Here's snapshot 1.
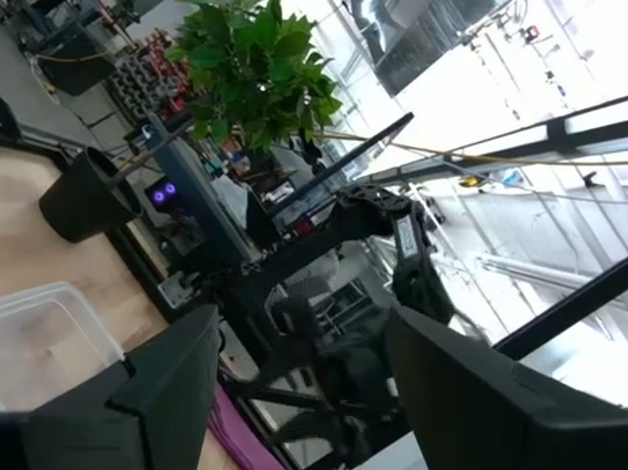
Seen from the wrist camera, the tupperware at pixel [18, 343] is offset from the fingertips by 21.4 cm left.
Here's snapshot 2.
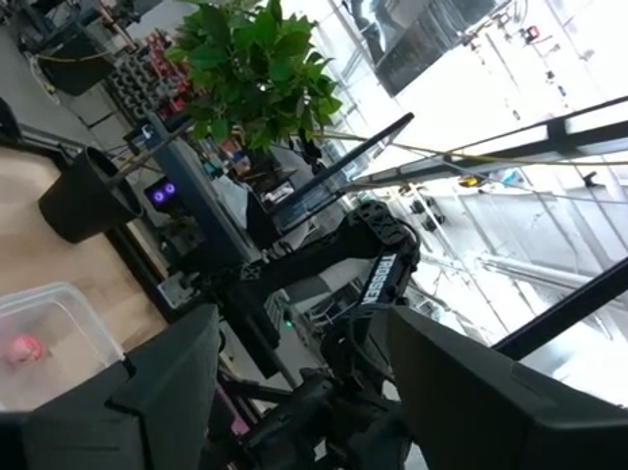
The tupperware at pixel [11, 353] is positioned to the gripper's left.
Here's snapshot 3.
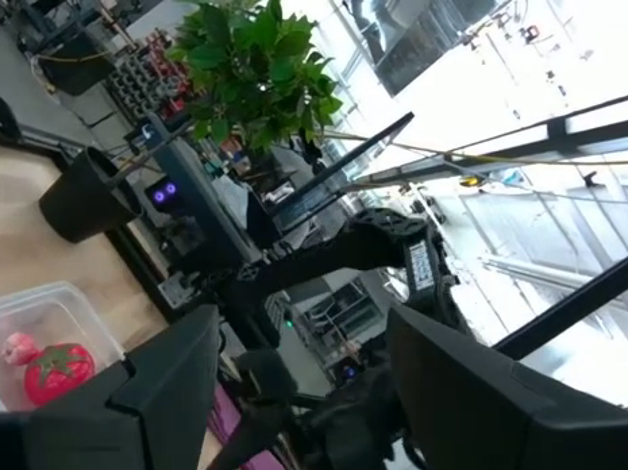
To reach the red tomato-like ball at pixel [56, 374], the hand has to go left.
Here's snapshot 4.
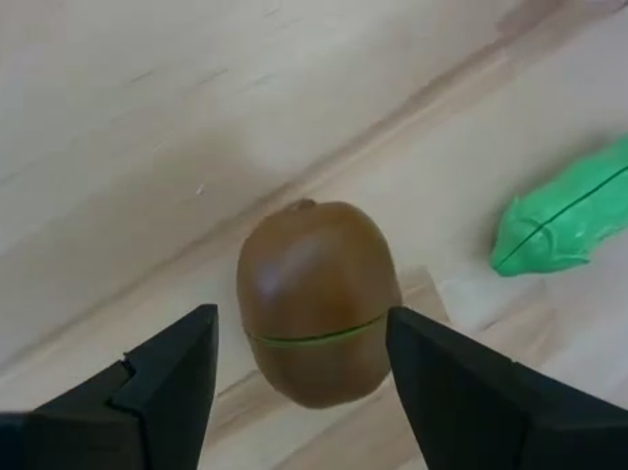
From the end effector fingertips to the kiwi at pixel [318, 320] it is 2.7 cm.
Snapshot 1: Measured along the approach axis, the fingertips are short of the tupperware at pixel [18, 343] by 21.3 cm.
